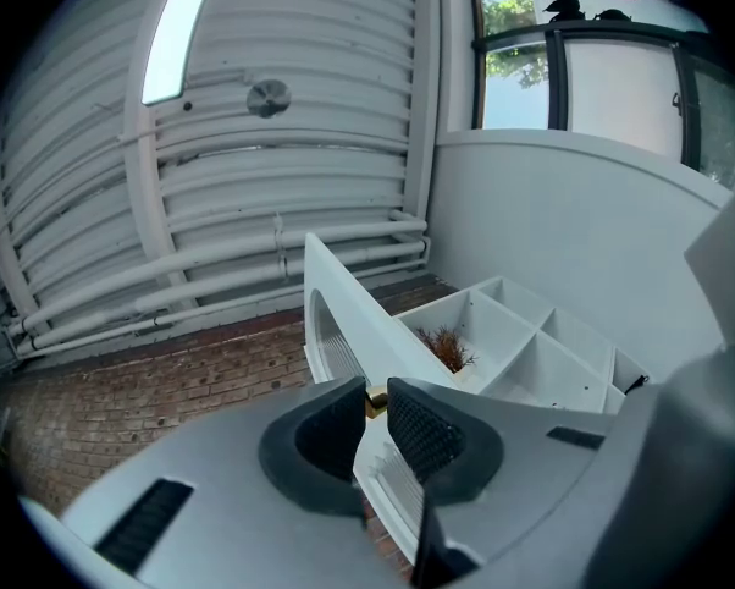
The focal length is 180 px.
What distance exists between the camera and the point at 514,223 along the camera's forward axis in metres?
0.825

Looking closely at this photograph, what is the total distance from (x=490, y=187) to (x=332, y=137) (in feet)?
3.518

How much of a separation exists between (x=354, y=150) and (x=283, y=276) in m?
1.021

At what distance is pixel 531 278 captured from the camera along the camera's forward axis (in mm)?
813

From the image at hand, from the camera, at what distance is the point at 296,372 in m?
0.745

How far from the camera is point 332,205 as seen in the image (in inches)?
49.32

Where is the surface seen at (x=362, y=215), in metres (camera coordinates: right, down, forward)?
(-0.048, -0.636, 1.415)

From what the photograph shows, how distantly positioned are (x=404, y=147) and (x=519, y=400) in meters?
1.771

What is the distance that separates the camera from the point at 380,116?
1032 mm

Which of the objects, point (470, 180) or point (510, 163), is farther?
point (470, 180)

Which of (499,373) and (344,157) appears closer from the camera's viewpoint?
(499,373)

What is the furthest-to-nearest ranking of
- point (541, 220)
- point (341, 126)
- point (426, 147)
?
point (426, 147), point (341, 126), point (541, 220)

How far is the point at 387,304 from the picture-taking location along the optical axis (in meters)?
1.187

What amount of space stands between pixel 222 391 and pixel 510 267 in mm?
1594

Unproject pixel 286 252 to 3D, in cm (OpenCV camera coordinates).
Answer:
(-46.0, -23.5, 98.5)

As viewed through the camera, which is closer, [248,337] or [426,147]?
[248,337]

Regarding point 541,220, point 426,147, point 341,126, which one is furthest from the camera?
point 426,147

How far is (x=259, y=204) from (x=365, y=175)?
2.580ft

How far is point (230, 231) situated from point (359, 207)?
0.950 m

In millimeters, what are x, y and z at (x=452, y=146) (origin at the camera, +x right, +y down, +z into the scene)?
(594, -1054, 1009)

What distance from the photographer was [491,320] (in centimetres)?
66.7

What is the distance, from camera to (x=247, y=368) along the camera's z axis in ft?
2.404

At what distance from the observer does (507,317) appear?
59.8cm
